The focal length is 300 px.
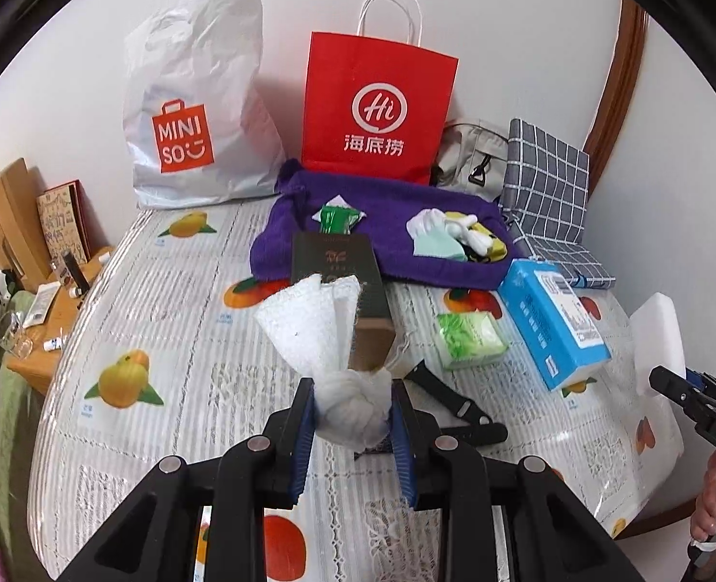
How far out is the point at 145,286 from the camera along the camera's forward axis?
0.28 meters

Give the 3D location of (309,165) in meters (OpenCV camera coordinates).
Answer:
(-0.079, -0.210, 0.457)

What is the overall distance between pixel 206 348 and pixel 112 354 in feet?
0.35

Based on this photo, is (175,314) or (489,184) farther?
(489,184)

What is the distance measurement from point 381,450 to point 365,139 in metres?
0.43

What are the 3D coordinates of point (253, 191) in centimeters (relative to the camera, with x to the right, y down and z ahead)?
(-15.7, -15.2, 41.3)

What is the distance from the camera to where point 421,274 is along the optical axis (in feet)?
1.08

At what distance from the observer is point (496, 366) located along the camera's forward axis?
0.934 ft

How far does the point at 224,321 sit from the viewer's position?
10.63 inches

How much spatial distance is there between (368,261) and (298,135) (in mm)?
357

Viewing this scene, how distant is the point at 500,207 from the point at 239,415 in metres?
0.52

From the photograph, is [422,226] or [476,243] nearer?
[476,243]

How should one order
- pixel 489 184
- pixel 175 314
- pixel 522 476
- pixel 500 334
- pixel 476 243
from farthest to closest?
pixel 489 184 → pixel 476 243 → pixel 500 334 → pixel 175 314 → pixel 522 476

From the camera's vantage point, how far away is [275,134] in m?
0.40

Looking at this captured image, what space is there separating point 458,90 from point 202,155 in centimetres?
48.7

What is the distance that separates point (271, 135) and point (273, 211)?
14.9cm

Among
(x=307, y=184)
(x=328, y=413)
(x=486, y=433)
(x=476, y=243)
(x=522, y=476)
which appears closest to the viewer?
(x=522, y=476)

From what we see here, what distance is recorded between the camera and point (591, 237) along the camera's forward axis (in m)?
0.62

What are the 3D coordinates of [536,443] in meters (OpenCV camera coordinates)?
(0.176, 0.144, 0.222)

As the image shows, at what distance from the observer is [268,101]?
44.2 cm

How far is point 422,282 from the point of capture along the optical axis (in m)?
0.35

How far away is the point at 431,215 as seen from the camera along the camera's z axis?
1.275 ft

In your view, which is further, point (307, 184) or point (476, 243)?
point (307, 184)
